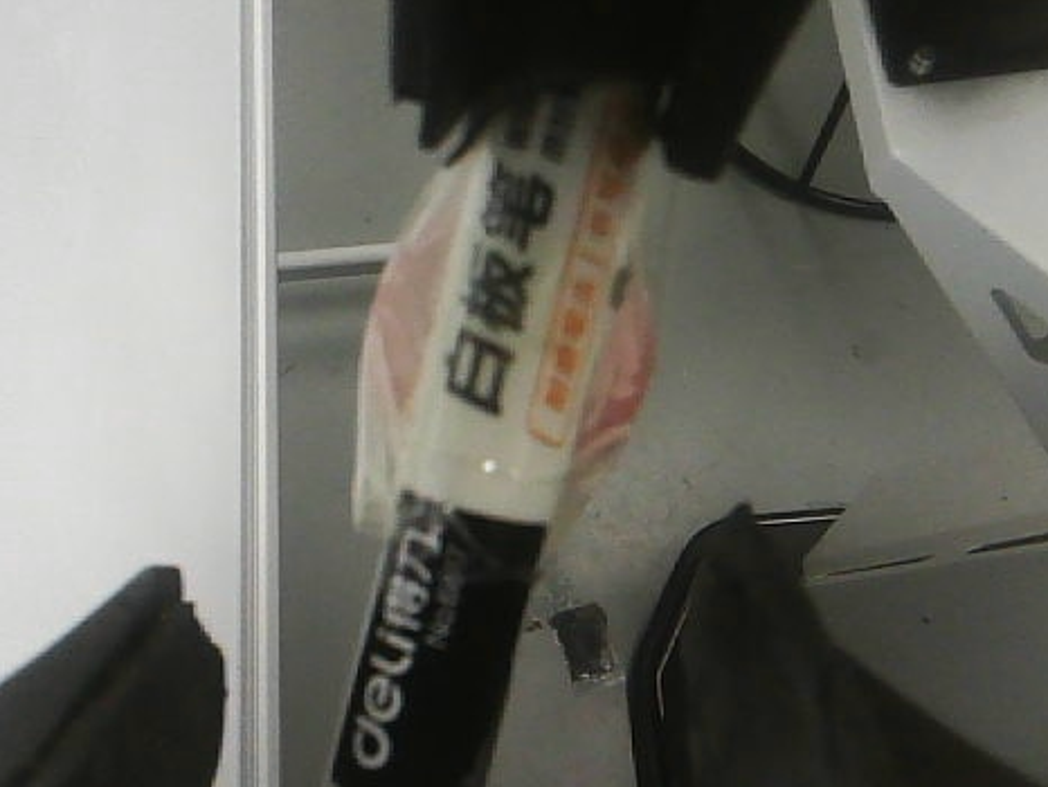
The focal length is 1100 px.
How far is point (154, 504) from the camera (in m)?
0.371
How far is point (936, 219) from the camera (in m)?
0.366
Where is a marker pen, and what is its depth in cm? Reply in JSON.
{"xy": [536, 264], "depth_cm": 10.0}
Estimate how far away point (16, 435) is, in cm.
33.5
